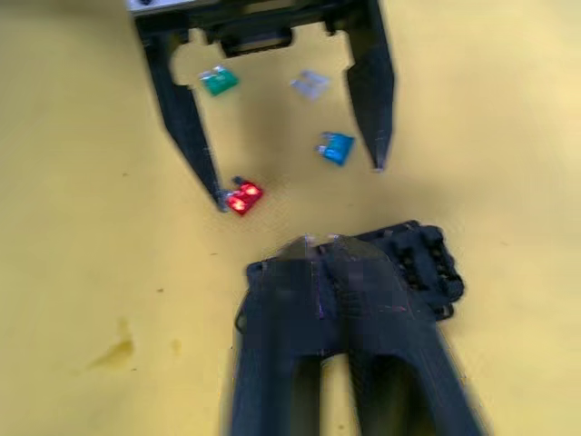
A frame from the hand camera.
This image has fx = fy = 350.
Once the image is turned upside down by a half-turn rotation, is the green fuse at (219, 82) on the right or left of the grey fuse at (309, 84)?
Right
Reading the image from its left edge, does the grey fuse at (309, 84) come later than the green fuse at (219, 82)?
Yes
